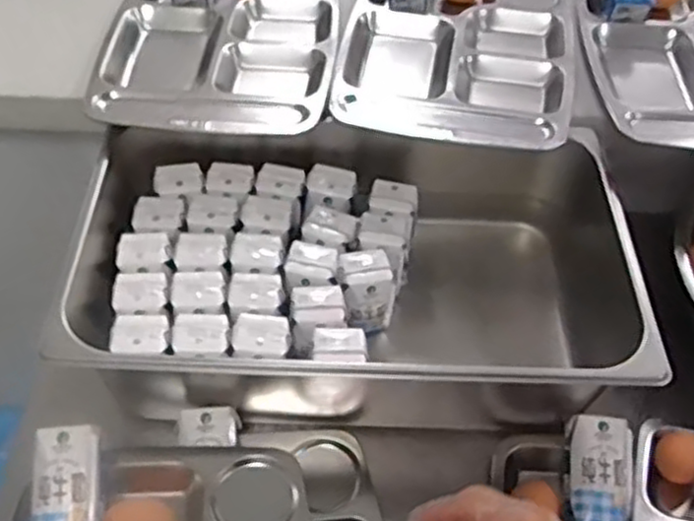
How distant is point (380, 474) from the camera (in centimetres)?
68.3

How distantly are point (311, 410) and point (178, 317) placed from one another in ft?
0.490

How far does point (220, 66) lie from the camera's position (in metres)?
0.793

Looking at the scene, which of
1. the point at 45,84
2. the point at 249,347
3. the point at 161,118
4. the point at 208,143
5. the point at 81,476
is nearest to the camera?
the point at 81,476

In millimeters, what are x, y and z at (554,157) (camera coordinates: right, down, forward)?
(218, -108, 785)

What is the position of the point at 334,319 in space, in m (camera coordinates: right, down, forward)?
(-0.012, 0.054, 0.679)

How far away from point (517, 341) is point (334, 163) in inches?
10.77

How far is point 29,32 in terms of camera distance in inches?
42.16

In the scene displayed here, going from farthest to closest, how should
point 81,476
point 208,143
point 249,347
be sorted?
point 208,143 > point 249,347 > point 81,476

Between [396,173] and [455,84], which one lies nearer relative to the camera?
[455,84]

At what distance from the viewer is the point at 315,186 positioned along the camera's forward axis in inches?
30.73

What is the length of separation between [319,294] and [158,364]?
16.2 centimetres

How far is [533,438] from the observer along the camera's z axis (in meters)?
0.697

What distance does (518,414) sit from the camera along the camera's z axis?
0.701 m

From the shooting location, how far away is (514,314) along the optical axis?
0.801m

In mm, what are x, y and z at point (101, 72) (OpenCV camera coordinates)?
(-257, -197, 784)

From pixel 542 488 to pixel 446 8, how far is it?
0.580m

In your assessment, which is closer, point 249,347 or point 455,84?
point 249,347

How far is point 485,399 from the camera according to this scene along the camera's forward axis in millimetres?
706

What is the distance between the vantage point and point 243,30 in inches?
33.72

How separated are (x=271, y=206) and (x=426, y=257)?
0.613 ft

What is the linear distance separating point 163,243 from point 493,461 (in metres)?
0.379
